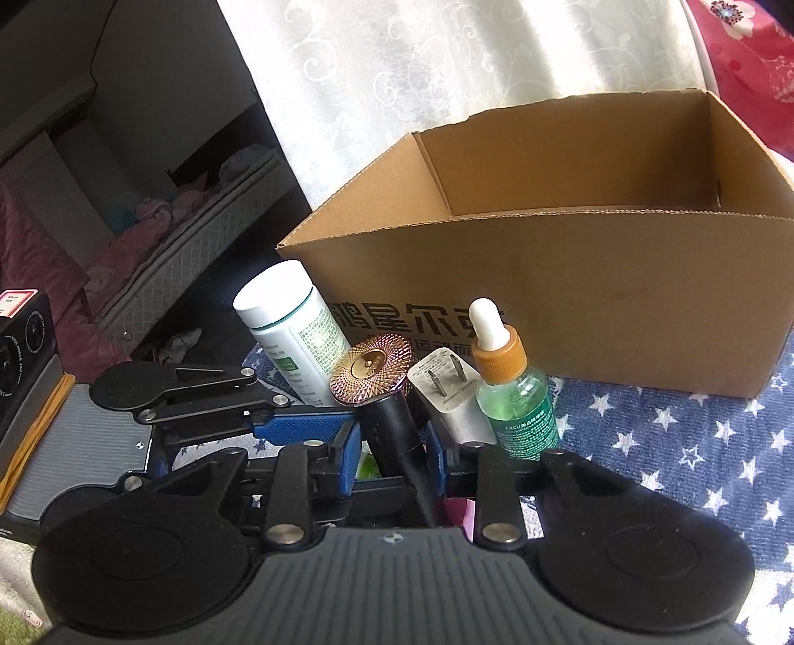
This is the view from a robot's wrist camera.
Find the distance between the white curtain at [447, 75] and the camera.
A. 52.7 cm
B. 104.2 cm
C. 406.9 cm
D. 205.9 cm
A
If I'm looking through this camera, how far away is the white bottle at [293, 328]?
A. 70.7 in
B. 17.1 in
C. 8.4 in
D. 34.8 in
C
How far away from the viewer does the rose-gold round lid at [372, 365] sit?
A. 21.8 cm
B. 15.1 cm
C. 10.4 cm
A
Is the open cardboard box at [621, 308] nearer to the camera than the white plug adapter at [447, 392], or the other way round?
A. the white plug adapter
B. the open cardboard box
B
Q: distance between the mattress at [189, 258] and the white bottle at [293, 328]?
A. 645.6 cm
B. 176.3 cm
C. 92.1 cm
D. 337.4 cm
B
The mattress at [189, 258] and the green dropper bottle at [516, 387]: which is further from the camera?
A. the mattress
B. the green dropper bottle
A
